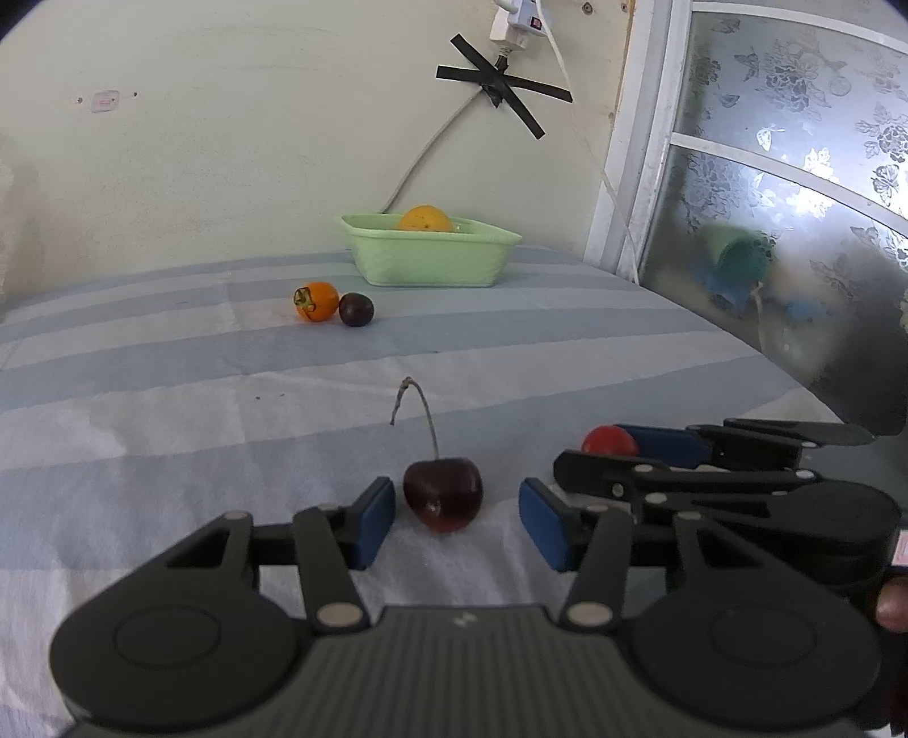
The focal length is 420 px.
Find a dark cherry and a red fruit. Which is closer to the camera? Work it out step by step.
Dark cherry: pixel (357, 311), depth ≈ 28.5 cm
Red fruit: pixel (606, 439), depth ≈ 18.6 cm
Comparison: 18.6 < 28.5
Closer: red fruit
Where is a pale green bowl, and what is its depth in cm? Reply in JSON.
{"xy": [471, 257], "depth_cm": 38.6}
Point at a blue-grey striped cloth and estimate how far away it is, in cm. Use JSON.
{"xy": [162, 401], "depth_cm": 18.8}
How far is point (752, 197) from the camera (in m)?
0.474
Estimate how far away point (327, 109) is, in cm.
40.6
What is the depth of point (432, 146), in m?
0.496
